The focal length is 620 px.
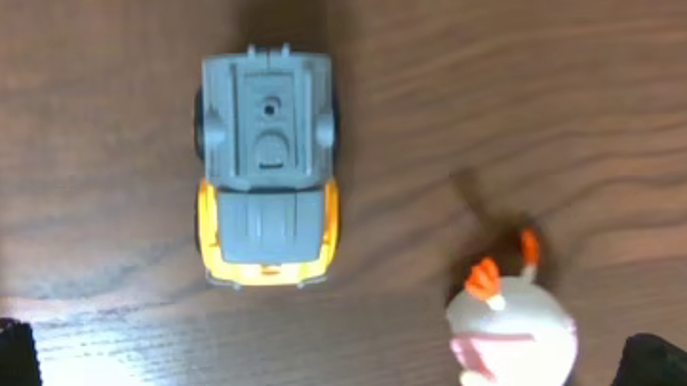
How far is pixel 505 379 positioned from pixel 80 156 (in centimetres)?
21.6

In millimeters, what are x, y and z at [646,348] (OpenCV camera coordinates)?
(43, 22, 92)

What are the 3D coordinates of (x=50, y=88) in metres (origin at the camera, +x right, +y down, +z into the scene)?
(-0.134, -0.048, 0.274)

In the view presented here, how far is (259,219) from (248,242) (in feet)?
0.033

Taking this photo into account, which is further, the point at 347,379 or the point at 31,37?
the point at 347,379

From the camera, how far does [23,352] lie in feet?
0.319

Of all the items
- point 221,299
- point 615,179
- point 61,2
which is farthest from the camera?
point 615,179

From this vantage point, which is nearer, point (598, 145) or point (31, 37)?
point (31, 37)

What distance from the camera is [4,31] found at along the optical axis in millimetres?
267

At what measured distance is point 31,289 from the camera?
0.943 ft

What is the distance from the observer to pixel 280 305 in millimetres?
307

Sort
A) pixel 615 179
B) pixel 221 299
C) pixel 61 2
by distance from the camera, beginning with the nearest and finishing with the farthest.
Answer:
1. pixel 61 2
2. pixel 221 299
3. pixel 615 179

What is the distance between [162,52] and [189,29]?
16 millimetres

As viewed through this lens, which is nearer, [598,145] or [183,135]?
[183,135]

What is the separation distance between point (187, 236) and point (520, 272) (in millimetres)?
168

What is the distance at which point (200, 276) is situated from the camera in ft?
0.980

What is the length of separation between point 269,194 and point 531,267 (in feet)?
0.480

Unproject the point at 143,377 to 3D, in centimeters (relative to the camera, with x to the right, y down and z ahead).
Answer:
(-9.7, 8.9, 30.2)

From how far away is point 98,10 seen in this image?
27.2cm

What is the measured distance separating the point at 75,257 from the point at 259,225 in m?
0.113

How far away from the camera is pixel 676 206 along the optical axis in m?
0.330

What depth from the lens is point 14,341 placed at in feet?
0.307

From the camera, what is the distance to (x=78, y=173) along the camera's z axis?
0.926 feet
